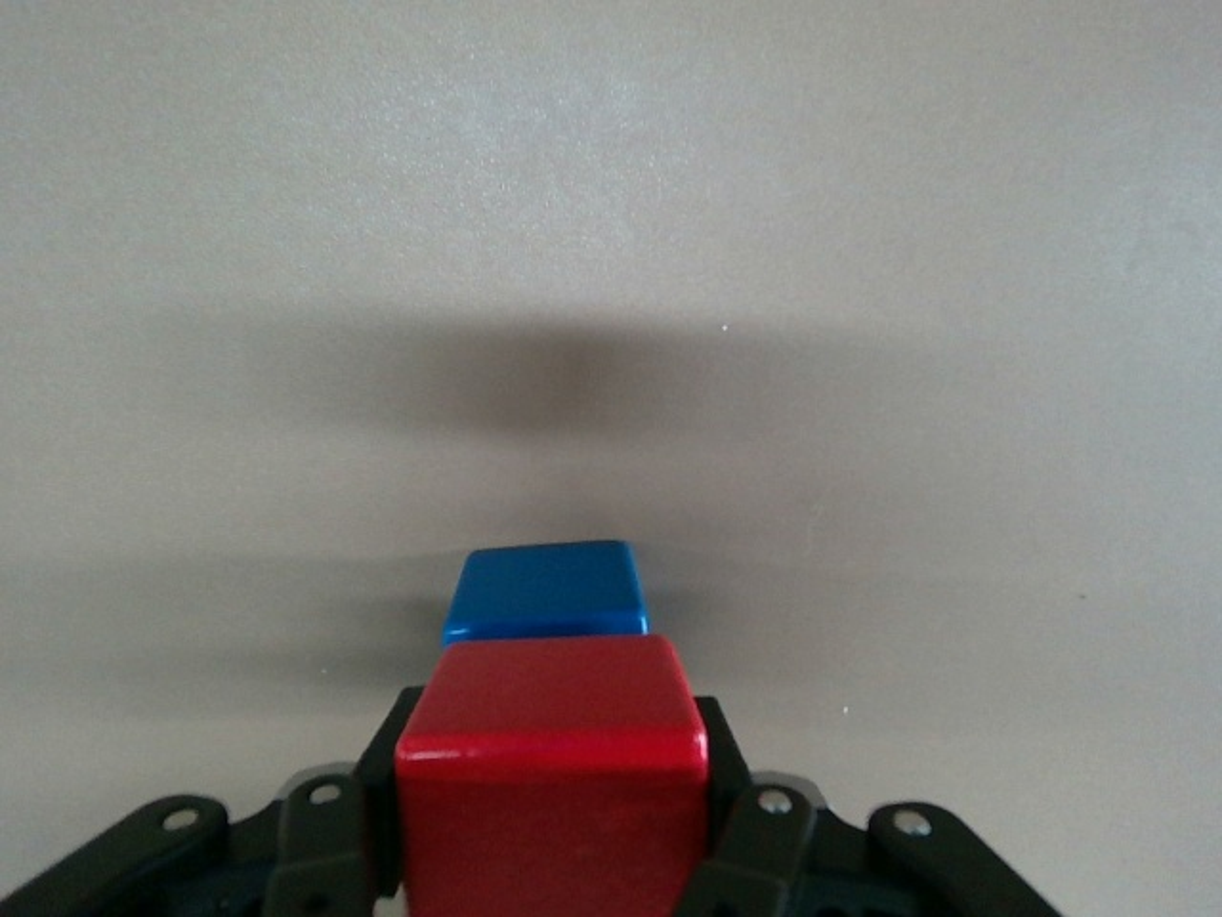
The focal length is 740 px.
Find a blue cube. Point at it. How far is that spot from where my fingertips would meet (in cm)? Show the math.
Where the fingertips would meet: at (567, 730), depth ≈ 16.4 cm
Blue cube: at (547, 591), depth ≈ 19.0 cm
Forward = object depth − fingertip depth = 19.0 − 16.4 = 2.6 cm
Right of the fingertips ≈ -0.7 cm
Down from the fingertips ≈ -2.6 cm
Straight-line distance = √(forward² + right² + down²) = √(2.6² + (-0.7)² + (-2.6)²) = 3.7 cm
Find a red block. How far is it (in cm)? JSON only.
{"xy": [550, 780], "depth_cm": 12.2}
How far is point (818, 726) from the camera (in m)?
0.245
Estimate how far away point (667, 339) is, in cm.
20.8
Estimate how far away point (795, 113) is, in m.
0.195
